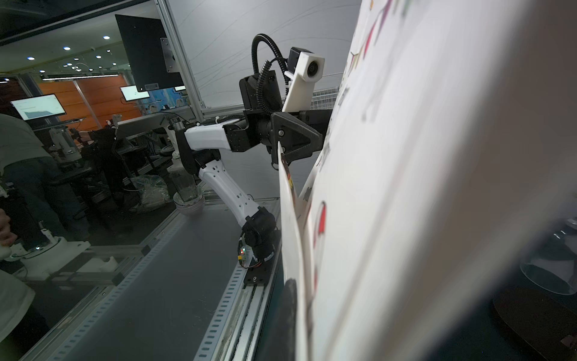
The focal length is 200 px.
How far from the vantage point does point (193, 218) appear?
0.865m

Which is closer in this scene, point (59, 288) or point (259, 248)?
point (259, 248)

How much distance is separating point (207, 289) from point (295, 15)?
789 mm

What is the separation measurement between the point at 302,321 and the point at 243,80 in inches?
13.78

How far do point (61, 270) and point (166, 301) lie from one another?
1.439 feet

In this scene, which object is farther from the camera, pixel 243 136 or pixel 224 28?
pixel 224 28

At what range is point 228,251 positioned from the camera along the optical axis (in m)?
0.675

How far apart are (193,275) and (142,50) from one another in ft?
2.423

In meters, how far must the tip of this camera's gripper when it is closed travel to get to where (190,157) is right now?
0.524

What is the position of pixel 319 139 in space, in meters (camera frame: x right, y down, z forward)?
(0.029, -0.043, 0.252)

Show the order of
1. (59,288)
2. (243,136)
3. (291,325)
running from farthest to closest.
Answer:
(59,288)
(243,136)
(291,325)

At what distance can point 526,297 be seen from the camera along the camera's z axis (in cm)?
41.9

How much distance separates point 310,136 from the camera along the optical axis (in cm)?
25.3

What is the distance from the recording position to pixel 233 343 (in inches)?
17.24

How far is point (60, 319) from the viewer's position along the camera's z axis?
1.802ft

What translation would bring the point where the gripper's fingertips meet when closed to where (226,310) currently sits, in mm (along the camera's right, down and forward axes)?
(-173, 261, 408)

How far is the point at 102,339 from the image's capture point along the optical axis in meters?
0.486

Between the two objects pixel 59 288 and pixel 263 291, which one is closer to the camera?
pixel 263 291

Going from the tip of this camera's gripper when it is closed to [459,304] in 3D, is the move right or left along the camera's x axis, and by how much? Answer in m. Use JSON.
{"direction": "right", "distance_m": 0.046}

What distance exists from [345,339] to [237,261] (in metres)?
0.643

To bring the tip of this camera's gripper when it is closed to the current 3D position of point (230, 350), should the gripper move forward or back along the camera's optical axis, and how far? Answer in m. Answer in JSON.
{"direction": "forward", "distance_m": 0.335}

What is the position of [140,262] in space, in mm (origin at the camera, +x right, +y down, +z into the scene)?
(-527, 274, 688)

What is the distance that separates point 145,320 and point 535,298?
2.903 ft

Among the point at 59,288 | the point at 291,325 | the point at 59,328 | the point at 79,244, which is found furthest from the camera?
the point at 79,244

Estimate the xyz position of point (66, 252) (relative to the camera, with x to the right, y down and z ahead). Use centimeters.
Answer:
(-79.1, 24.6, 69.9)

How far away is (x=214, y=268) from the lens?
0.623 m

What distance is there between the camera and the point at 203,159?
20.87 inches
